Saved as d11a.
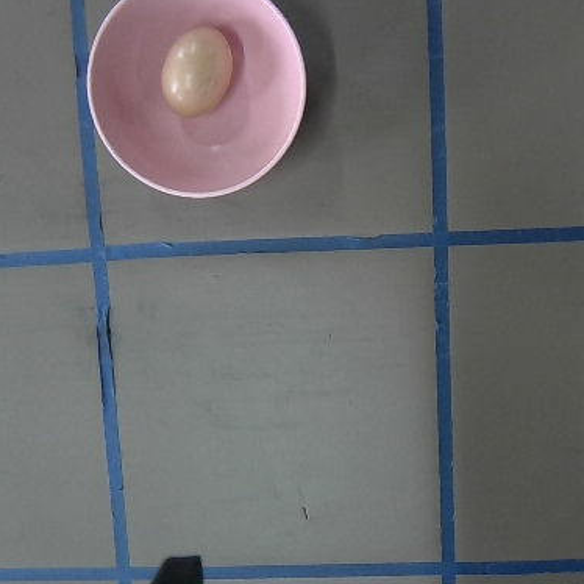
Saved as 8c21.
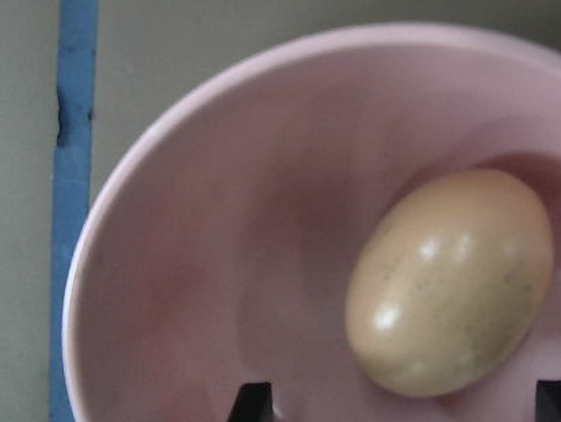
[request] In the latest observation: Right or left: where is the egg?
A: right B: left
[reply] A
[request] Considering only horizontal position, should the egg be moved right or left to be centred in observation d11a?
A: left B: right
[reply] B
